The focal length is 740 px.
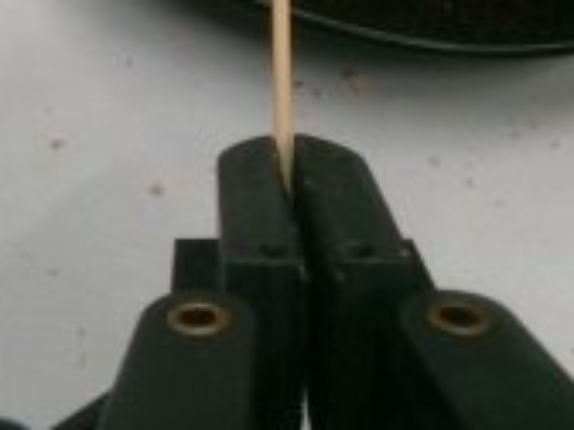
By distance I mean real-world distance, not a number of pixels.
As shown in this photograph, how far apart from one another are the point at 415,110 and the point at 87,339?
0.093m

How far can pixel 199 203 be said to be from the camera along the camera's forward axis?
0.155m

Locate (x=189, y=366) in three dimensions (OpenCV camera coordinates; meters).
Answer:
(-0.009, 0.013, 0.065)

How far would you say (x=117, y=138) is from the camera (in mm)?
159

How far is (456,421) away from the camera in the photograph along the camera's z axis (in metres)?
0.061

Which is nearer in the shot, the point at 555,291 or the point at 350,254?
the point at 350,254

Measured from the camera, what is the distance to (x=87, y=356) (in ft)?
0.440

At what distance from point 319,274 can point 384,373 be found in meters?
0.012

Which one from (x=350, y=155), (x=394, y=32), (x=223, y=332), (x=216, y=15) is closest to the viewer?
(x=223, y=332)

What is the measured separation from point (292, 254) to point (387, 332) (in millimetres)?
12

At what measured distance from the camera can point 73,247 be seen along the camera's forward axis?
14.4 cm

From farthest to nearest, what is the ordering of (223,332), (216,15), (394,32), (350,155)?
(216,15) → (394,32) → (350,155) → (223,332)

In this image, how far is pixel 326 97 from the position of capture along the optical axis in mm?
175

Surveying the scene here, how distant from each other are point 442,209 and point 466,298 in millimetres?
92

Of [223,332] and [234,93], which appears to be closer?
[223,332]

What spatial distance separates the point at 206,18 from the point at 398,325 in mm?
128

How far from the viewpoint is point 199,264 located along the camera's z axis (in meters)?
0.087

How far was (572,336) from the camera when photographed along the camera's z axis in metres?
0.156

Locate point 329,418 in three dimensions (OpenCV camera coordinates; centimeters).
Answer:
(0.4, 2.1, 8.1)

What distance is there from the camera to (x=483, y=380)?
64mm

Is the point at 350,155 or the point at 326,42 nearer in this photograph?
the point at 350,155

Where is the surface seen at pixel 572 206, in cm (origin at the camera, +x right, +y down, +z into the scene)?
(6.3, -0.2, 17.3)

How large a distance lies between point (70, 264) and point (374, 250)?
3.23 inches
